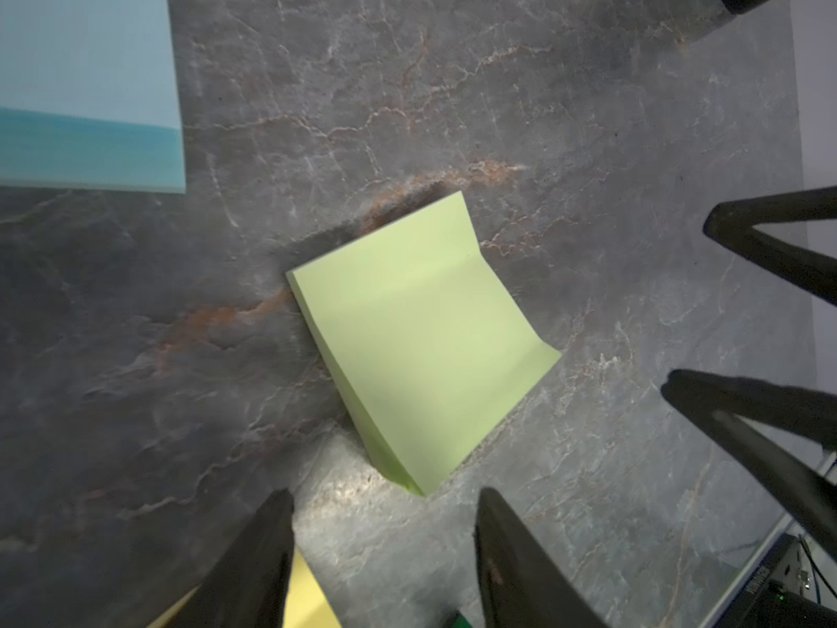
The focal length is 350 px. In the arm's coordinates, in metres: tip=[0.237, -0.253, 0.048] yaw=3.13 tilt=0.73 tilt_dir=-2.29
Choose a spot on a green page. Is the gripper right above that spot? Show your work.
Green page: pixel (433, 351)
Spot straight below the gripper: (329, 469)
Gap right in the picture ≈ 0.042 m
Gap up in the picture ≈ 0.037 m
Picture right, in the arm's axes = (cos(yaw), sin(yaw)) = (cos(3.13), sin(3.13)) = (-1.000, 0.012)
Picture up, in the arm's axes = (-sin(yaw), cos(yaw)) = (-0.012, -1.000)
Move = gap right × picture right + gap up × picture up = 0.042 × (-1.000, 0.012) + 0.037 × (-0.012, -1.000) = (-0.042, -0.036) m
New position = tip + move = (0.237, -0.253) + (-0.042, -0.036) = (0.195, -0.289) m
Distance to move = √((-0.042)² + (-0.036)²) = 0.055 m
Lined up (within 0.02 m)? 0.055 ≥ 0.02, so no
